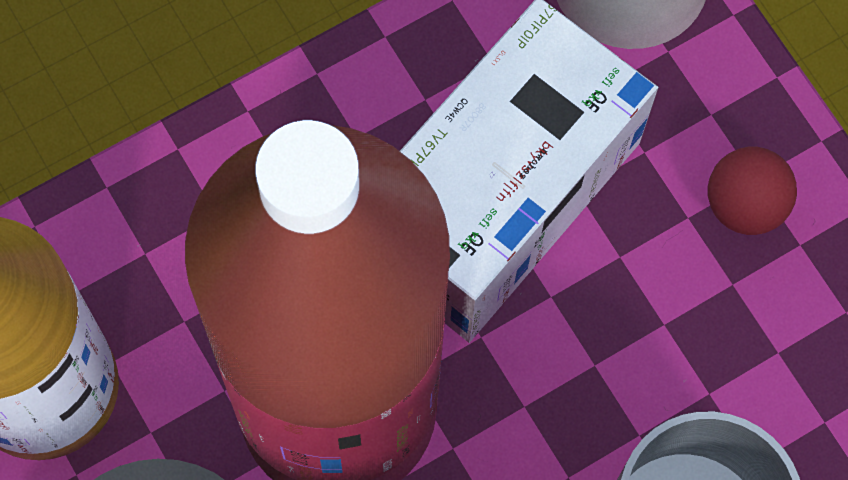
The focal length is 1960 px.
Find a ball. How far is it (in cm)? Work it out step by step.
Pixel: (752, 190)
Edges: (708, 191), (796, 191)
Apparent span = 796 - 708 = 88 px
Real span ~ 3.9 cm
Depth = focal length * real span / apparent span = 1960 * 3.9 / 88 = 86.9 cm
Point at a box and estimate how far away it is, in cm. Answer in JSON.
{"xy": [525, 153], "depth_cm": 83.4}
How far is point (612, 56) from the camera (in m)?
0.848
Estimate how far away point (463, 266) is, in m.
0.818
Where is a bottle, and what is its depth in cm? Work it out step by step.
Pixel: (324, 300)
Edges: (195, 300), (445, 300)
Apparent span = 445 - 195 = 250 px
Real span ~ 8.3 cm
Depth = focal length * real span / apparent span = 1960 * 8.3 / 250 = 65.1 cm
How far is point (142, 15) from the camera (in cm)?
163.8
